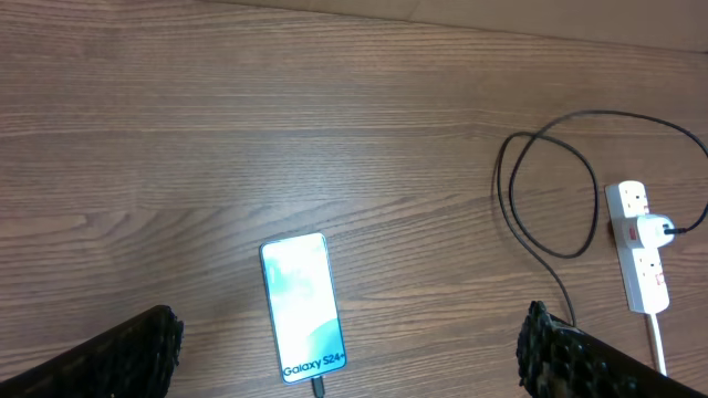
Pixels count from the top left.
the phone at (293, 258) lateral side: Left
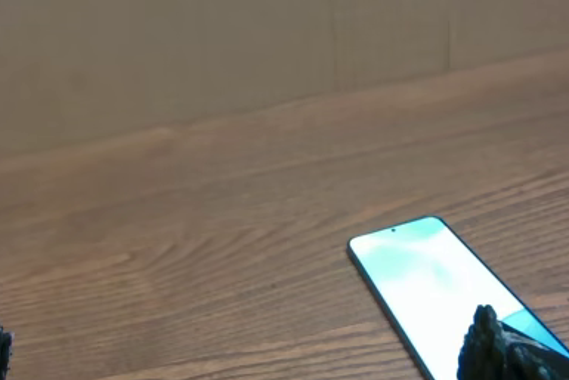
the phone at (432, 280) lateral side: Right
